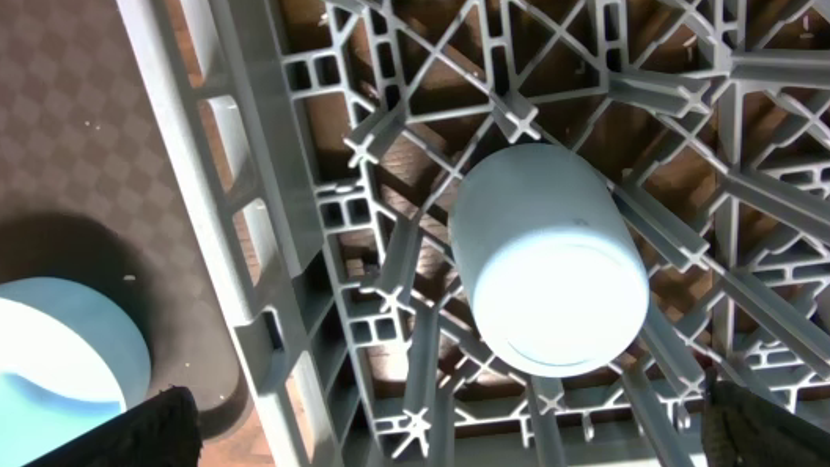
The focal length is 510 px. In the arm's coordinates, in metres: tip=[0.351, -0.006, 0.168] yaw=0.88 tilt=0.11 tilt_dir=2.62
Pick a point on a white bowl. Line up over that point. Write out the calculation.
White bowl: pixel (36, 360)
Going straight down, the gripper lands at: (447, 222)
Gap right in the picture ≈ -0.246 m
Gap up in the picture ≈ -0.102 m
Picture right, in the arm's axes = (cos(yaw), sin(yaw)) = (cos(0.88), sin(0.88)) = (0.637, 0.771)
Picture up, in the arm's axes = (-sin(yaw), cos(yaw)) = (-0.771, 0.637)
Move = gap right · picture right + gap up · picture up = -0.246 · (0.637, 0.771) + (-0.102) · (-0.771, 0.637) = (-0.078, -0.255) m
New position = tip + move = (0.351, -0.006) + (-0.078, -0.255) = (0.273, -0.261) m
Length of the move = √((-0.078)² + (-0.255)²) = 0.267 m
Lined up before moving (within 0.02 m)? 0.267 ≥ 0.02, so no
